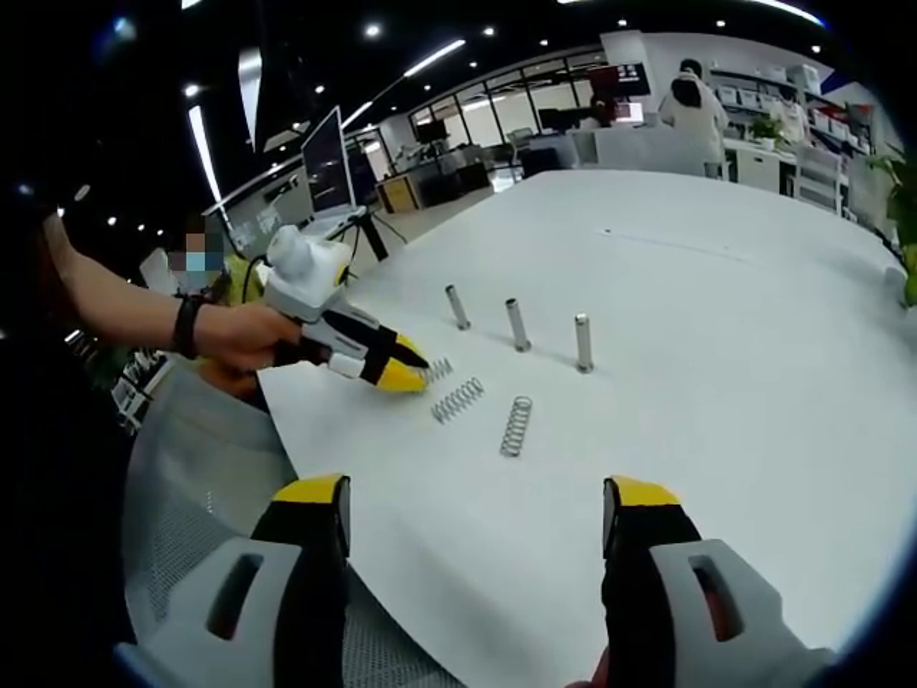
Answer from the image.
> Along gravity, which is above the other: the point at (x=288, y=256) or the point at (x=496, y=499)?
point at (x=288, y=256)
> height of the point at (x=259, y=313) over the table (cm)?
15.3
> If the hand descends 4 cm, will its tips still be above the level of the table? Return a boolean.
true
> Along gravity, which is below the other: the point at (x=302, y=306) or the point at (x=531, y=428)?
point at (x=531, y=428)
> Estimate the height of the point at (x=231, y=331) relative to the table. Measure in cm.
15.7
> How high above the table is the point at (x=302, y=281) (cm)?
15.8
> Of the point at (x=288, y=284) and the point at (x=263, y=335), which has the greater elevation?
point at (x=288, y=284)
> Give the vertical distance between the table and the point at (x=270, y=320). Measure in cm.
14.2
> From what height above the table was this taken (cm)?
21.0
